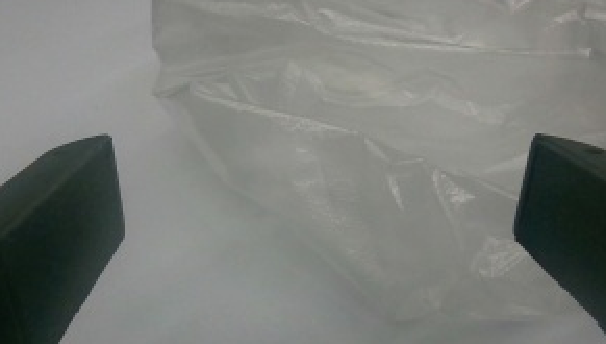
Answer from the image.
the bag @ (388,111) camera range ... 14.8 centimetres
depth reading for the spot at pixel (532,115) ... 14.7 centimetres
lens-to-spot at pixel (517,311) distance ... 12.3 centimetres
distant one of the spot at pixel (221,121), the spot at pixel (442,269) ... The spot at pixel (221,121)
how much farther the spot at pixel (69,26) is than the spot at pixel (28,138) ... 9.6 centimetres
